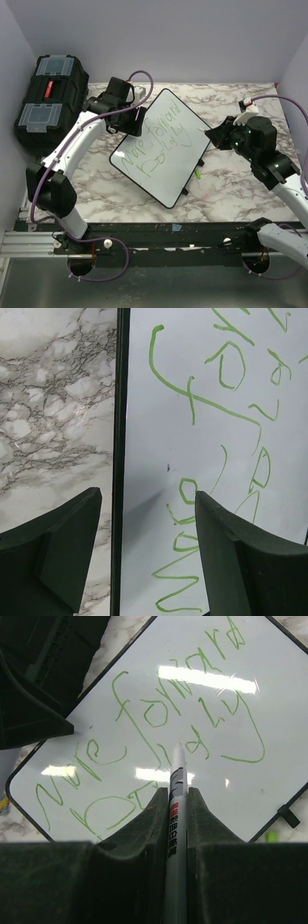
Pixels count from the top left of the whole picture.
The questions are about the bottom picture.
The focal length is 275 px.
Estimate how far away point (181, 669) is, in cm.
36.7
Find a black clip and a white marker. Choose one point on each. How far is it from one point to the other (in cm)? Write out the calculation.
Black clip: at (286, 816), depth ≈ 34.5 cm
White marker: at (177, 771), depth ≈ 15.9 cm
Difference across the image ≈ 14.4 cm
Depth difference = 34.5 − 15.9 = 18.6 cm
Straight-line distance = √(difference across the image² + depth difference²) = √(14.4² + 18.6²) = 23.5 cm
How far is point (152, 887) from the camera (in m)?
0.056
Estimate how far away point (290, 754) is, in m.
0.356
